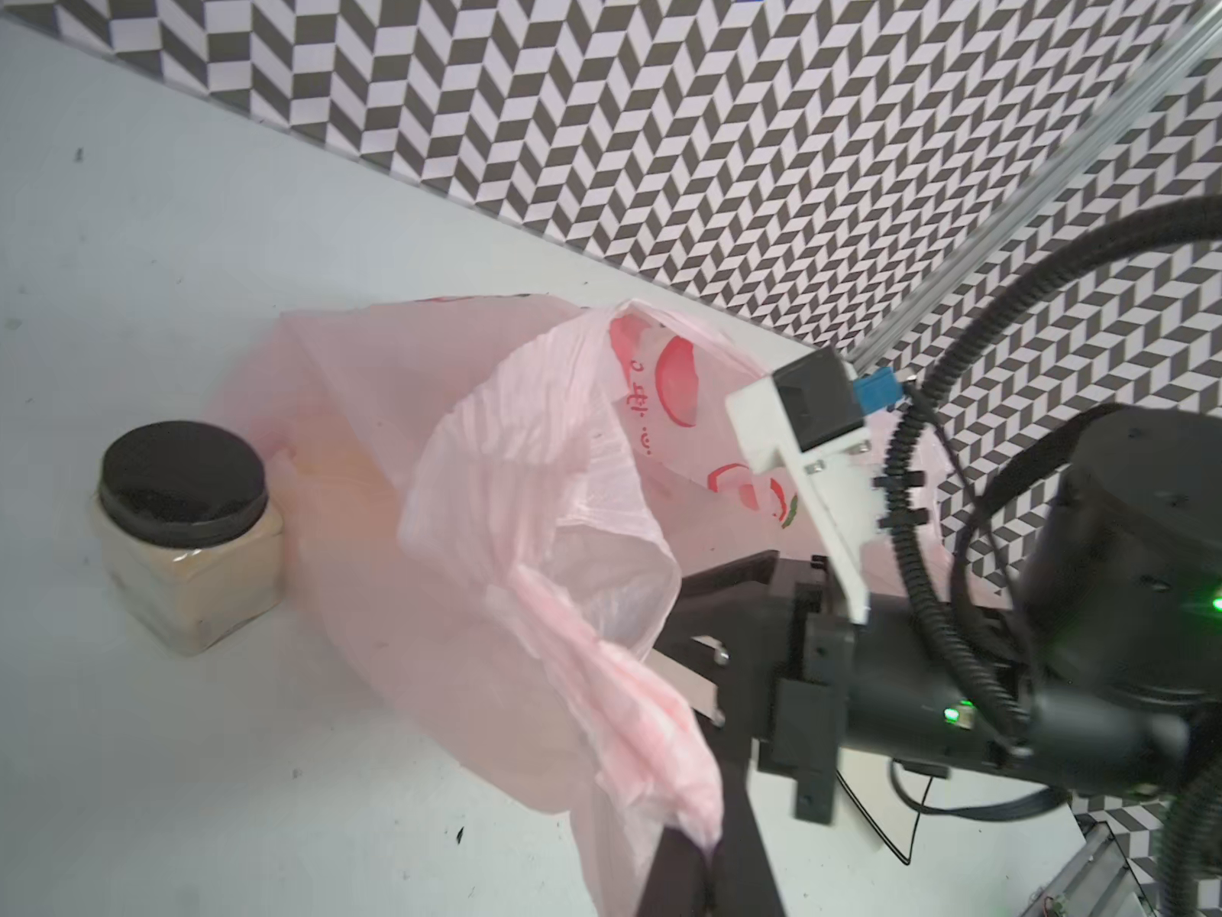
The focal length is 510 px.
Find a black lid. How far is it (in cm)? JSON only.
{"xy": [183, 488], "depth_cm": 17.6}
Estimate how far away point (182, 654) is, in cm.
23.0
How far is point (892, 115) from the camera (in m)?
0.57
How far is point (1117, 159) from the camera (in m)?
0.65
